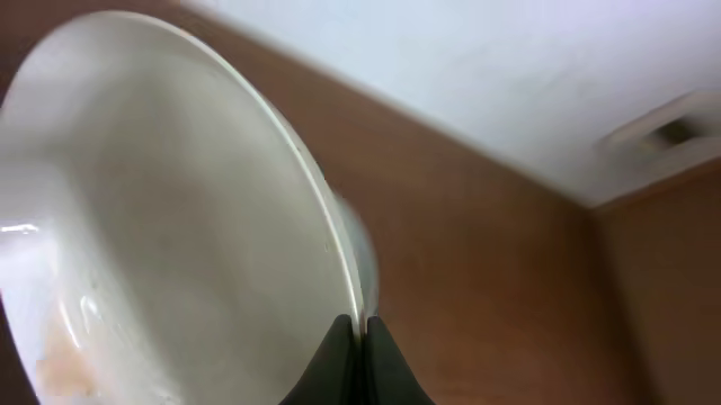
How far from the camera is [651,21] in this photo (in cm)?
45.1

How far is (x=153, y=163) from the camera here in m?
0.134

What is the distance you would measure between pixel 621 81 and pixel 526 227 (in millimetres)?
266

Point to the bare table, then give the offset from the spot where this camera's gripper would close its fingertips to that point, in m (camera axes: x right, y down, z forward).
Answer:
(473, 259), offset (0.169, 0.049, 0.434)

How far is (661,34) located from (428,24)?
0.303 m

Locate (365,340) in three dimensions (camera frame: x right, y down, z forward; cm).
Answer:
(0.2, 3.0, 7.9)

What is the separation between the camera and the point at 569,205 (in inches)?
30.73

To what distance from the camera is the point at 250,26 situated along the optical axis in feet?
1.521

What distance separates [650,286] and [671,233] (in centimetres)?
10.9

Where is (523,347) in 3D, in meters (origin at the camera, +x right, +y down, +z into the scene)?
(0.230, 0.202, 0.503)

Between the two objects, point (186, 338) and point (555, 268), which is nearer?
point (186, 338)

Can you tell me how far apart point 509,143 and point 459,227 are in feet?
0.720

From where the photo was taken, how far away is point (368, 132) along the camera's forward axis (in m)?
0.524

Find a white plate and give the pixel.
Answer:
[169,214]

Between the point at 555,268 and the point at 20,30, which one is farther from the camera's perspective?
the point at 555,268

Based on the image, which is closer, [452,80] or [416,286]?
[416,286]

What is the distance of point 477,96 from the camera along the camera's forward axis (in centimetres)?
56.0

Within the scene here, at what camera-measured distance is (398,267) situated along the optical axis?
443 mm

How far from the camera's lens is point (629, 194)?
77.6 centimetres
